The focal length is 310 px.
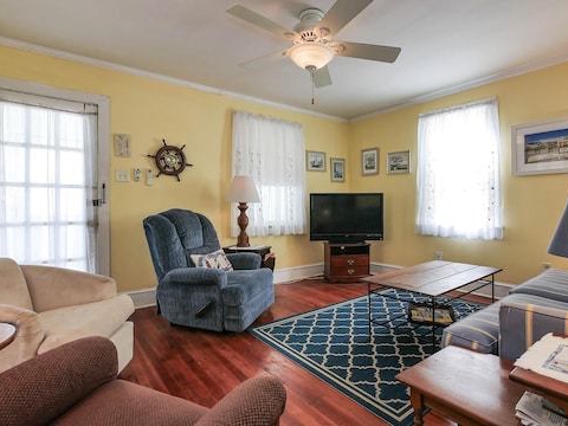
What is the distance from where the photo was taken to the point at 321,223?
4.53m

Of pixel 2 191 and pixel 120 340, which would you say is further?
pixel 2 191

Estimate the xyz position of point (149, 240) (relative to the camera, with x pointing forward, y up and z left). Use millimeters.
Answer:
(2874, -252, 1215)

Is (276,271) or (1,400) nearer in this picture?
(1,400)

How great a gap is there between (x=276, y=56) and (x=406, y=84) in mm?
2085

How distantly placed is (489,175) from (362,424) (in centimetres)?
317

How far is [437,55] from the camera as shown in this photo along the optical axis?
2959 mm

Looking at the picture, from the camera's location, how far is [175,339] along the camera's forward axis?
8.67 feet

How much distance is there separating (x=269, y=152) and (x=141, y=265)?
85.0 inches

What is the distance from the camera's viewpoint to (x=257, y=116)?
4225 mm

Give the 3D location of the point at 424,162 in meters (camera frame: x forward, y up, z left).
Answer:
(4.10, 0.69, -1.93)

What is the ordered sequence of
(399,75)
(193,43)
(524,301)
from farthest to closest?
(399,75)
(193,43)
(524,301)

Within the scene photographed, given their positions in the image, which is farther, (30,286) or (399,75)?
(399,75)

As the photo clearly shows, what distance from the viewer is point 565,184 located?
118 inches

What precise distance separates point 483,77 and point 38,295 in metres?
4.70

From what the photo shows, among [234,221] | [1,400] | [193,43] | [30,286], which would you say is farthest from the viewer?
[234,221]

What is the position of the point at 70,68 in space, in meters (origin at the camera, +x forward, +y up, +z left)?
(3.10, 1.41, 2.06)

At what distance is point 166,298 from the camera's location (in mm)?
2816

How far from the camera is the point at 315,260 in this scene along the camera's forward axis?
16.1ft

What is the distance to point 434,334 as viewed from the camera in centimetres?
240

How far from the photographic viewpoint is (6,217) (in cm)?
286

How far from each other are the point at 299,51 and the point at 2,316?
2270mm

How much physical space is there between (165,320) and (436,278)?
8.38ft
